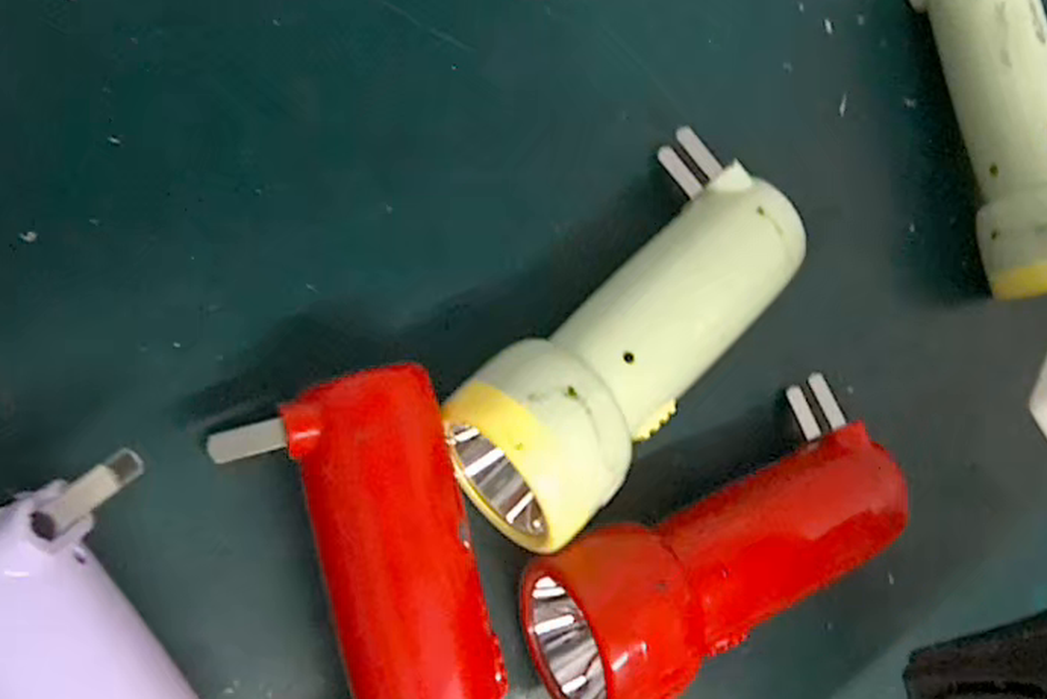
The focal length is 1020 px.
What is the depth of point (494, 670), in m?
0.24
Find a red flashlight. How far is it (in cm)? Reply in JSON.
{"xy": [634, 602], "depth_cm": 25.2}
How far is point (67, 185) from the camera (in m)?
0.24
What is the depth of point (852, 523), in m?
0.29
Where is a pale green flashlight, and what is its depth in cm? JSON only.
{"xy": [573, 394], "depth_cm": 25.1}
